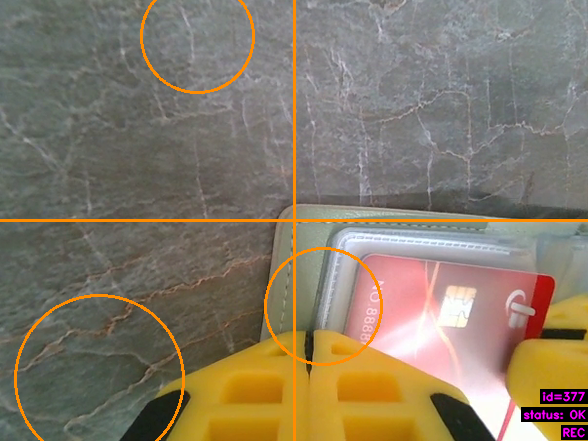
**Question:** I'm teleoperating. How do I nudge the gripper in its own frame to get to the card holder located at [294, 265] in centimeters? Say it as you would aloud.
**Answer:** Left by zero centimetres / up by two centimetres / forward by zero centimetres

